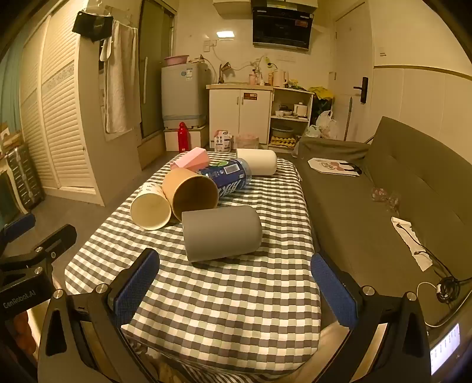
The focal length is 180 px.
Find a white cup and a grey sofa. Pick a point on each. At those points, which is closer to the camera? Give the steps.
White cup: pixel (257, 161), depth ≈ 44.3 cm
Grey sofa: pixel (344, 206), depth ≈ 71.5 cm
Comparison: 44.3 < 71.5
Closer: white cup
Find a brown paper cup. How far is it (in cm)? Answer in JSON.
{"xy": [192, 191], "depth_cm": 33.6}
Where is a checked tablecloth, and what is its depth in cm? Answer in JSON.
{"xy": [236, 295], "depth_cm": 20.2}
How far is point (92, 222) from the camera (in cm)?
98.0
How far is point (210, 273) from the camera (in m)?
0.229
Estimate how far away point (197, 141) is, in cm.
202.3
